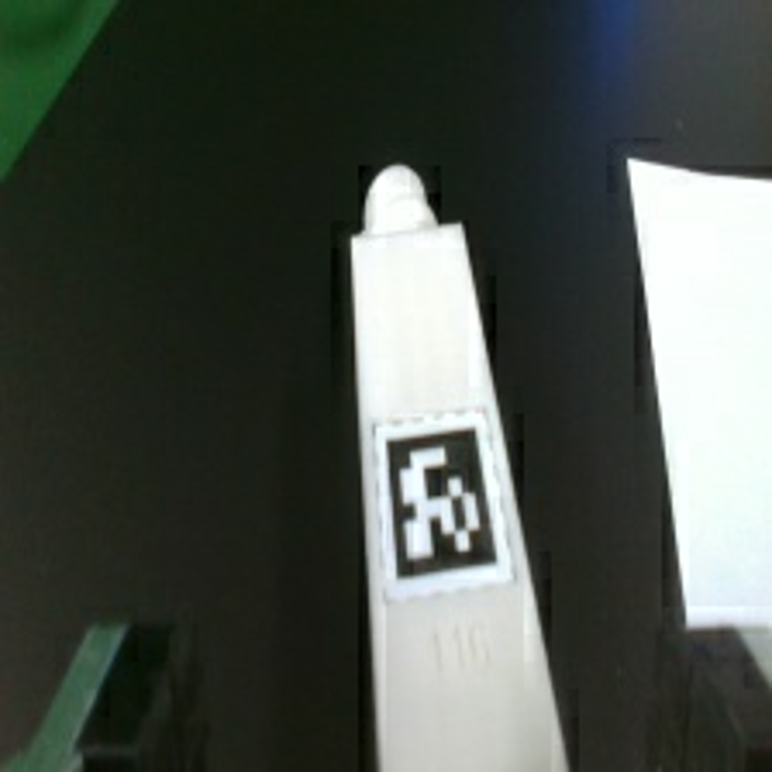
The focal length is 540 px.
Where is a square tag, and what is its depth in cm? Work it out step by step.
Pixel: (442, 529)
Opposite edges: (382, 512), (498, 495)
Size in pixels = sqrt((498 - 382)^2 + (512 - 495)^2) = 117 px
True size: about 2.3 cm
Distance = focal length * true size / size in pixels = 540 * 2.3 / 117 = 10.6 cm
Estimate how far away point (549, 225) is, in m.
0.192
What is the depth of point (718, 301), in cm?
17.5
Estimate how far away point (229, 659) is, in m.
0.128
